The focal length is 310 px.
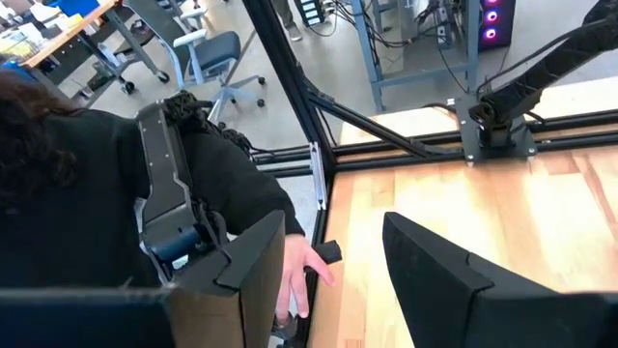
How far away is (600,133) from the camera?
582mm

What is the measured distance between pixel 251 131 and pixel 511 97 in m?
2.222

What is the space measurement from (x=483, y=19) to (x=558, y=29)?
0.544 meters

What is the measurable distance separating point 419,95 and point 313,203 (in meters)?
1.606

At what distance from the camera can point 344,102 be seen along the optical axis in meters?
2.348

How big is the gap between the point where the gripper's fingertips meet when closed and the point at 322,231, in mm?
576

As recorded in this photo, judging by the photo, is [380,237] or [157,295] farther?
[380,237]

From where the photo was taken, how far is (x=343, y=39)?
3019mm

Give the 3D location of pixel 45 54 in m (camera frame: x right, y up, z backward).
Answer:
(-2.245, 1.004, -2.668)

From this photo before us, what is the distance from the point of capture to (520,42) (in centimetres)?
211.7

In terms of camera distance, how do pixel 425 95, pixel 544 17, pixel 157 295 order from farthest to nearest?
pixel 544 17
pixel 425 95
pixel 157 295

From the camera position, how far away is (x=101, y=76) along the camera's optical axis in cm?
348.2

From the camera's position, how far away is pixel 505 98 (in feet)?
1.713

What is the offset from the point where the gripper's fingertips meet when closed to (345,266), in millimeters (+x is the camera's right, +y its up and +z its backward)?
(62, -164, -496)

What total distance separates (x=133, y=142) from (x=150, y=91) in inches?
155.64

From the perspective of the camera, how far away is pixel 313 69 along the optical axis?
2876 mm

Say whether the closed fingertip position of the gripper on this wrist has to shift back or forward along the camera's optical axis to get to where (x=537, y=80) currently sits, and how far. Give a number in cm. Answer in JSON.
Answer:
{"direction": "forward", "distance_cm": 35.1}

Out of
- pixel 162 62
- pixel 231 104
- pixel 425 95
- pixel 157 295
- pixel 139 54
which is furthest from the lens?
pixel 162 62

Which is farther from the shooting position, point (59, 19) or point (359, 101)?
point (59, 19)

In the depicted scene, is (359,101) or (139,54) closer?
(359,101)

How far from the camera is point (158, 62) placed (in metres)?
4.136

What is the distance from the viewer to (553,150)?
1.989 feet

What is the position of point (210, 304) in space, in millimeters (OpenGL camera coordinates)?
(-15, -20, -47)

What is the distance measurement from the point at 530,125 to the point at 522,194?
0.168 meters

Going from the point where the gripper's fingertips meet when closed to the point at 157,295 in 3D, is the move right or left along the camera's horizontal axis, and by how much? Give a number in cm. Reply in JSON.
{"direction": "left", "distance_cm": 2.7}

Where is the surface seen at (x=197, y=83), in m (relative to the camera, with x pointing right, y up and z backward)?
(-0.866, 0.694, -2.462)

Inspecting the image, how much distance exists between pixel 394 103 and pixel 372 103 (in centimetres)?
17.1
